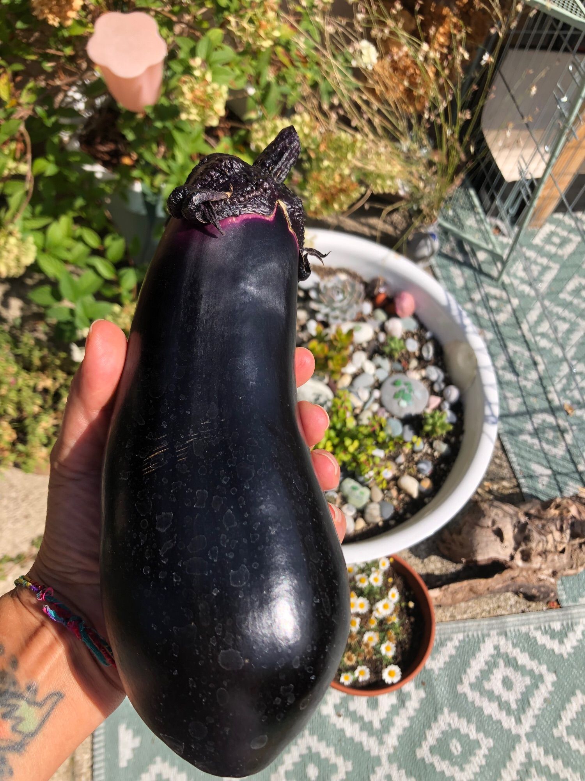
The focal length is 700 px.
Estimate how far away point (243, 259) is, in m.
0.284
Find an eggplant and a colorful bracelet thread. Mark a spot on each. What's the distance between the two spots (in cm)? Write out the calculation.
Eggplant: at (222, 483), depth ~ 25.1 cm
Colorful bracelet thread: at (68, 620), depth ~ 32.3 cm
Gap across the image ~ 10.7 cm
Depth gap = 32.3 - 25.1 = 7.2 cm
Total distance = sqrt(gap across the image**2 + depth gap**2) = sqrt(10.7**2 + 7.2**2) = 12.9 cm
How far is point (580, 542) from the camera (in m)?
0.471
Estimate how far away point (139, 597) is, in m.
0.244
